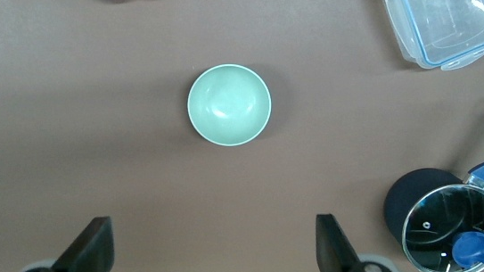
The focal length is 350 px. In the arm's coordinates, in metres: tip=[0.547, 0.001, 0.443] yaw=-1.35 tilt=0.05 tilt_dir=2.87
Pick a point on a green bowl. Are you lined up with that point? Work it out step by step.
Green bowl: pixel (229, 96)
Going straight down, the gripper lands at: (235, 88)
Gap right in the image ≈ -0.011 m
Gap up in the image ≈ -0.015 m
Image right, in the arm's axes = (cos(yaw), sin(yaw)) = (cos(-1.35), sin(-1.35)) = (0.219, -0.976)
Image up, in the arm's axes = (-sin(yaw), cos(yaw)) = (0.976, 0.219)
Move = gap right · image right + gap up · image up = -0.011 · (0.219, -0.976) + (-0.015) · (0.976, 0.219) = (-0.017, 0.007) m
Goal = tip + move = (0.547, 0.001) + (-0.017, 0.007) = (0.530, 0.008) m
Length of the move = √((-0.017)² + 0.007²) = 0.018 m
Lined up (within 0.02 m)? 0.018 < 0.02, so yes
